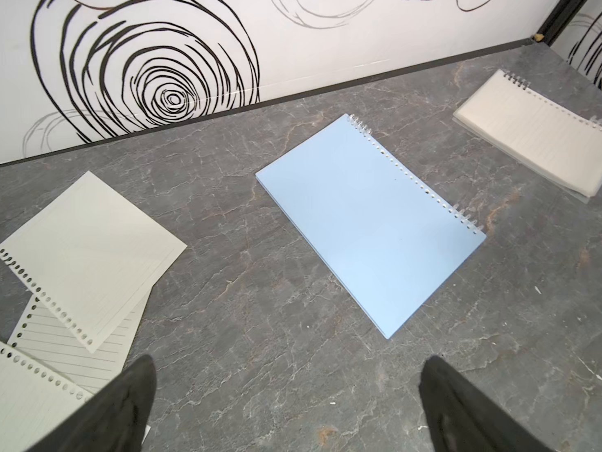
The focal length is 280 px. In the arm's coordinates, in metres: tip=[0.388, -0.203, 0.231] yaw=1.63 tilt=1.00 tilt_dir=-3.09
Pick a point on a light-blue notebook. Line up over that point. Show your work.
Light-blue notebook: at (387, 234)
Where the gripper would land: (290, 375)
Error right in the picture ≈ 0.128 m
Error up in the picture ≈ 0.151 m
Picture right, in the arm's axes = (cos(yaw), sin(yaw)) = (cos(1.63), sin(1.63)) = (-0.059, 0.998)
Picture up, in the arm's axes = (-sin(yaw), cos(yaw)) = (-0.998, -0.059)
Move = error right × picture right + error up × picture up = 0.128 × (-0.059, 0.998) + 0.151 × (-0.998, -0.059) = (-0.158, 0.119) m
Goal = tip + move = (0.388, -0.203) + (-0.158, 0.119) = (0.230, -0.084) m
Length of the move = √((-0.158)² + 0.119²) = 0.198 m
Lined up already (within 0.02 m)? 0.198 ≥ 0.02, so no
